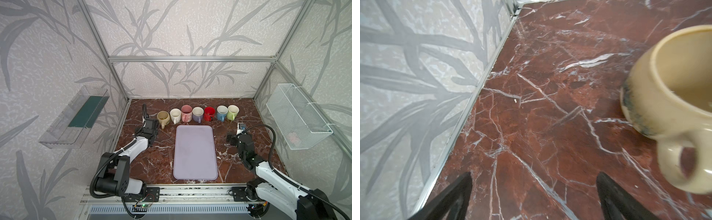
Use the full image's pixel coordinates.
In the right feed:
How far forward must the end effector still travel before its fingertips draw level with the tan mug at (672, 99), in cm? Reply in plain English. Only counting the approach direction, the tan mug at (672, 99) is forward of the fingertip plane by 2.9 centimetres.
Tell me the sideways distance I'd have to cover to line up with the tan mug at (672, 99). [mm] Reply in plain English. Taken left-right from the claw, the tan mug at (672, 99) is located 111 millimetres to the right.
